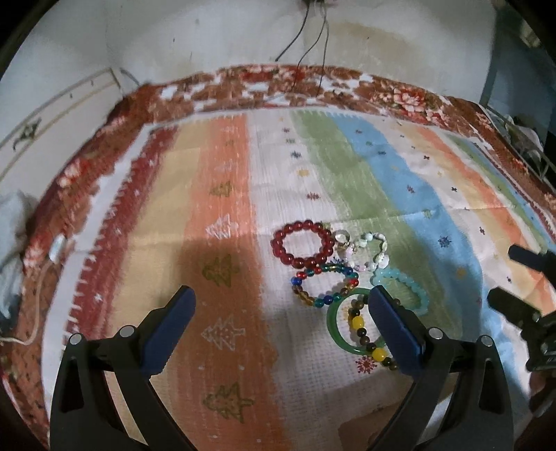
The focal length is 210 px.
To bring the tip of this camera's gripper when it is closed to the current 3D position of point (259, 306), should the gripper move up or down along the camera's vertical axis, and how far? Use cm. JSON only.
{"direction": "down", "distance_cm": 4.3}

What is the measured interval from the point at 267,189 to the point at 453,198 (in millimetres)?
375

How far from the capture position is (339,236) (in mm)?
268

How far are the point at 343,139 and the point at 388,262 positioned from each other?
0.32 metres

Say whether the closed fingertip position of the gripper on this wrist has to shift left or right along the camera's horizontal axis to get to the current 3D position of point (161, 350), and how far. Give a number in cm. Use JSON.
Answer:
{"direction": "left", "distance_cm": 4.8}

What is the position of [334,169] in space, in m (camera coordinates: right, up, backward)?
(0.094, 0.106, -0.363)

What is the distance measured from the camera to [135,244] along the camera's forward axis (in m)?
0.25

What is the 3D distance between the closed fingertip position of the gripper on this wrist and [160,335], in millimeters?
80

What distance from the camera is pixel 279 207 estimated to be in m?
0.30

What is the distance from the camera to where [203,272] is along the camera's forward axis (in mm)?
226

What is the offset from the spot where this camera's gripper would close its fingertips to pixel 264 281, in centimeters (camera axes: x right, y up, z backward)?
(-1.7, -2.1, -9.2)

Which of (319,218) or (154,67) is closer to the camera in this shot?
(319,218)

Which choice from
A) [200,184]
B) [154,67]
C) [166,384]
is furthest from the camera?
[154,67]

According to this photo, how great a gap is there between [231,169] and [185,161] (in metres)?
0.11

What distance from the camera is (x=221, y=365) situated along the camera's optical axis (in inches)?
6.26

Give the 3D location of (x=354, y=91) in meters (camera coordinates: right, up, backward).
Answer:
(0.298, 0.558, -0.699)

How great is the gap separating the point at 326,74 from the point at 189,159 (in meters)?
0.74

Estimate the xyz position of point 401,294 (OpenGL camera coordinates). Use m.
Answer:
(0.141, -0.077, -0.215)

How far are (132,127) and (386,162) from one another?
28.09 inches

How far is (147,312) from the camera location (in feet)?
0.61

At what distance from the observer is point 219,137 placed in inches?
16.87

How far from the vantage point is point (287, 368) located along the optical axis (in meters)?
0.16

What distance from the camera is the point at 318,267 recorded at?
0.780 ft

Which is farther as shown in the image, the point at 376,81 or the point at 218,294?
the point at 376,81

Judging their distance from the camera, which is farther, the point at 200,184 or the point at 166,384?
the point at 200,184

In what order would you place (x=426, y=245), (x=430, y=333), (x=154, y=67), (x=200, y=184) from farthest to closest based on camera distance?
(x=154, y=67)
(x=200, y=184)
(x=426, y=245)
(x=430, y=333)

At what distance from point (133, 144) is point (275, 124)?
1.232 ft
